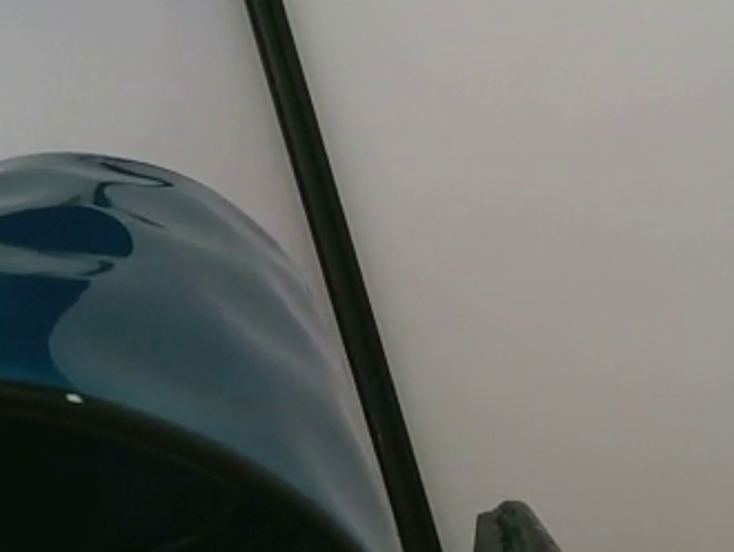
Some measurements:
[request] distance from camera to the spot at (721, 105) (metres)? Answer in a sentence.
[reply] From where the picture was taken, the spot at (721, 105) is about 0.464 metres away.
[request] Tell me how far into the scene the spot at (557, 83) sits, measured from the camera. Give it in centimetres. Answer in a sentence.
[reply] The distance between the lens and the spot at (557, 83) is 56.6 centimetres.
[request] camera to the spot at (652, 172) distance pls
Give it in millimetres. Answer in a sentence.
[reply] In camera coordinates, the spot at (652, 172) has a depth of 518 millimetres.
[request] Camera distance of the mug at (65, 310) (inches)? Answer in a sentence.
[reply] The mug at (65, 310) lies at roughly 3.0 inches from the camera.
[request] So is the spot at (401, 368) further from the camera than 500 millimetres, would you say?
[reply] yes
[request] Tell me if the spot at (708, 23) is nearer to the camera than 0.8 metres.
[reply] yes
